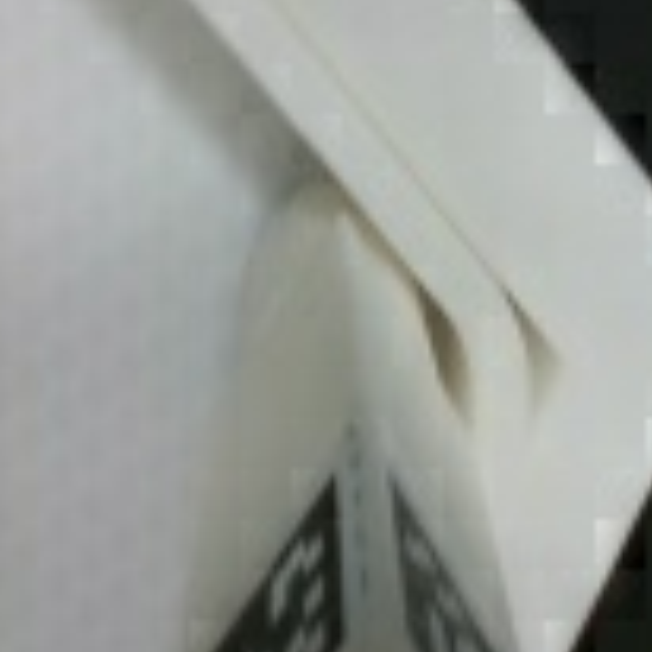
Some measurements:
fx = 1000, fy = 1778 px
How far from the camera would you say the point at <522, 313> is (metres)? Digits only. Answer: 0.159
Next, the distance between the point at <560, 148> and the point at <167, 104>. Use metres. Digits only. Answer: 0.068
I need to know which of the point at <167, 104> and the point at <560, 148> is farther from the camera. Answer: point at <167, 104>
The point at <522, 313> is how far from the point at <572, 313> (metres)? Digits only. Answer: 0.008
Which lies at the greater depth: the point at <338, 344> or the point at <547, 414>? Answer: point at <547, 414>
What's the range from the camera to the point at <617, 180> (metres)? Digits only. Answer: 0.154
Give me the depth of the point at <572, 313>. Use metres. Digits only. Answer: 0.158
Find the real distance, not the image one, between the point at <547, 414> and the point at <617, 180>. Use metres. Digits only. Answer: 0.024
